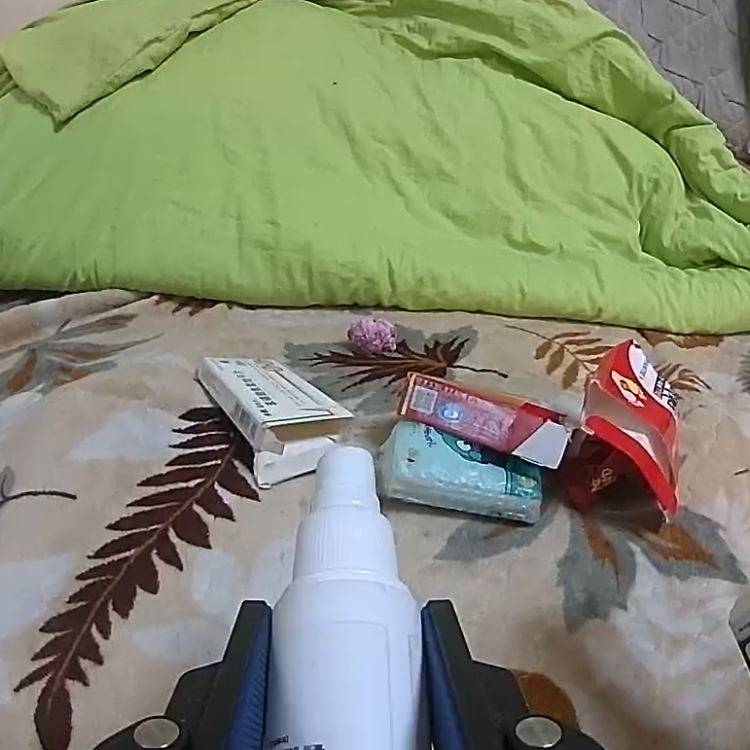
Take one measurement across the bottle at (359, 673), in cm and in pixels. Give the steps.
Physical size ≈ 2.7 cm
Endpoints: (269, 673), (421, 673)
Apparent size = 421 - 269 = 152 px
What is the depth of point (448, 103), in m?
0.566
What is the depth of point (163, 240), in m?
0.474
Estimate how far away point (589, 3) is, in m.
0.608
